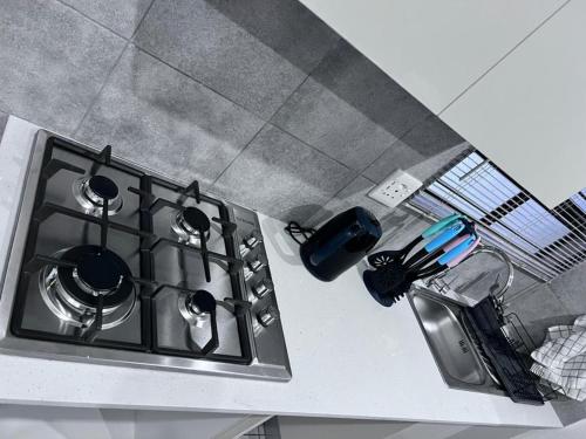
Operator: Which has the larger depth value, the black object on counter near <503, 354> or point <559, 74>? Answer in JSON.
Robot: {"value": "black object on counter near <503, 354>"}
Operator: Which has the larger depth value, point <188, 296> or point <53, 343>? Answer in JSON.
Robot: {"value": "point <188, 296>"}
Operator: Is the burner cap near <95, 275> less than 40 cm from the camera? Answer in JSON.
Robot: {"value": false}
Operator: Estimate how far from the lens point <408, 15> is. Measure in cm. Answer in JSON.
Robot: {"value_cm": 81.5}
